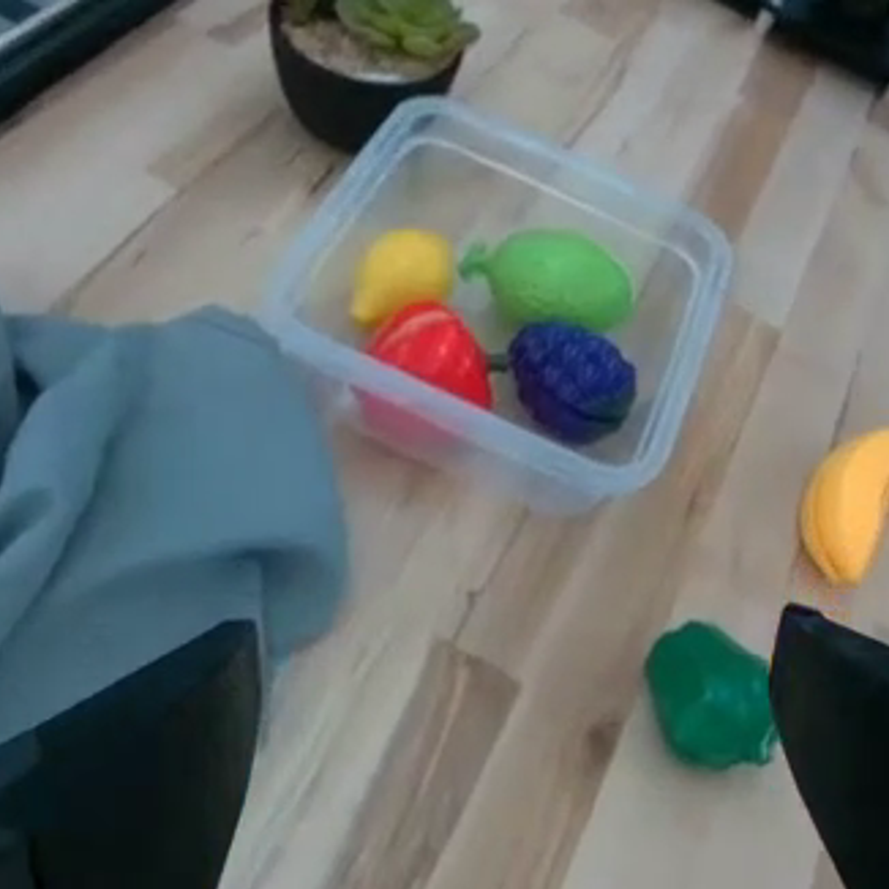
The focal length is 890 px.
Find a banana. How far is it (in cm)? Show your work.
Pixel: (871, 467)
Edges: (815, 472), (884, 516)
Apparent size = sqrt((884 - 815)**2 + (516 - 472)**2) = 82 px
Actual size ~ 3.5 cm
Distance from the camera = focal length * actual size / apparent size = 890 * 3.5 / 82 = 38.0 cm
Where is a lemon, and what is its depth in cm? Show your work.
Pixel: (404, 276)
Edges: (356, 291), (451, 250)
Apparent size = sqrt((451 - 356)**2 + (291 - 250)**2) = 103 px
Actual size ~ 4.8 cm
Distance from the camera = focal length * actual size / apparent size = 890 * 4.8 / 103 = 41.5 cm
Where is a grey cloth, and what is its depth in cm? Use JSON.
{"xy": [66, 503], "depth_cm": 27.6}
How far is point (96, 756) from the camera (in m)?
0.070
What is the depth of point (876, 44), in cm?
63.3
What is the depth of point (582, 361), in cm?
38.1
